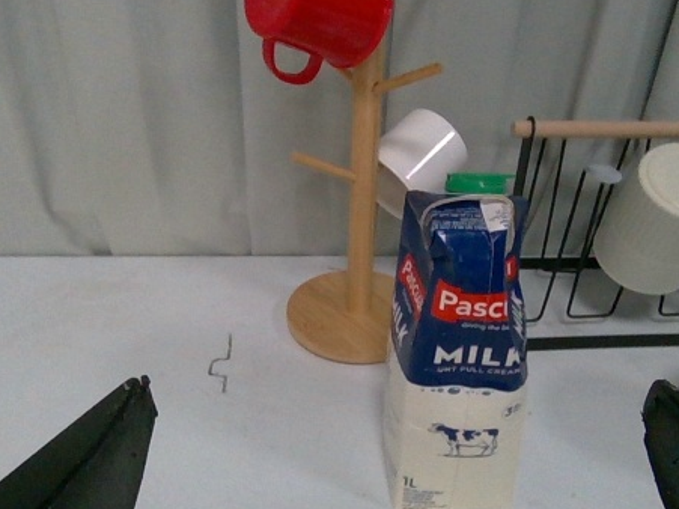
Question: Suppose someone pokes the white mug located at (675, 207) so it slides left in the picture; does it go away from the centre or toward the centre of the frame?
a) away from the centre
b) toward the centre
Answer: b)

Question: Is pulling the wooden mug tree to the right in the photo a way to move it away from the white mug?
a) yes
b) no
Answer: b)

